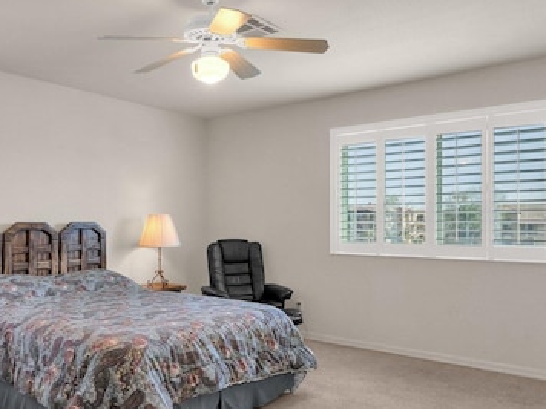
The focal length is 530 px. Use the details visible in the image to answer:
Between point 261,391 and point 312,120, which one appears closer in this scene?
point 261,391

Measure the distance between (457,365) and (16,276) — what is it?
3966 millimetres

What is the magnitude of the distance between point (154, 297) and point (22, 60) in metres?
2.28

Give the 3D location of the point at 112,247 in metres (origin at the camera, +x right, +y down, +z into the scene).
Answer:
(-1.72, 0.46, 5.49)

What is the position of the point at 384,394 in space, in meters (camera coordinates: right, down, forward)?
(0.81, 1.43, 4.07)

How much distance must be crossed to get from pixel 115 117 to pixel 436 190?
3.32m

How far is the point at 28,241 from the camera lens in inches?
179

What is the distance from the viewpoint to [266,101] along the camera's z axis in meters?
5.95

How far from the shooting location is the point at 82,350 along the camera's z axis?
2715 mm

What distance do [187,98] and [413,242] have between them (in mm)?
2748

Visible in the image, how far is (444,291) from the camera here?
17.0 ft

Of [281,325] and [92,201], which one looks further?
[92,201]

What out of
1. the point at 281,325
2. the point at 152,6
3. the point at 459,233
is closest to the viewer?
the point at 152,6

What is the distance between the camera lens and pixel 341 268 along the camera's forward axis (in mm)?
5765

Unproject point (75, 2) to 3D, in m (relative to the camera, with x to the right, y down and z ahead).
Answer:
(-1.21, -1.24, 3.18)

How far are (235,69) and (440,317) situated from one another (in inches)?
124

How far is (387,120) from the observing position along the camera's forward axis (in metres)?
5.53

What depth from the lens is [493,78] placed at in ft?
16.3

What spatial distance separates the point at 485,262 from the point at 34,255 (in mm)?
4040

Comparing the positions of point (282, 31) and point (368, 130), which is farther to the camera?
point (368, 130)

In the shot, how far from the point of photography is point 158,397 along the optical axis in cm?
267

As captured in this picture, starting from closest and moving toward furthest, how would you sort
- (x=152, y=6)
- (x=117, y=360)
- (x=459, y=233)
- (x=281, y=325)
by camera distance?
1. (x=117, y=360)
2. (x=152, y=6)
3. (x=281, y=325)
4. (x=459, y=233)

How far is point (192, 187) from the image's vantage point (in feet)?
21.7
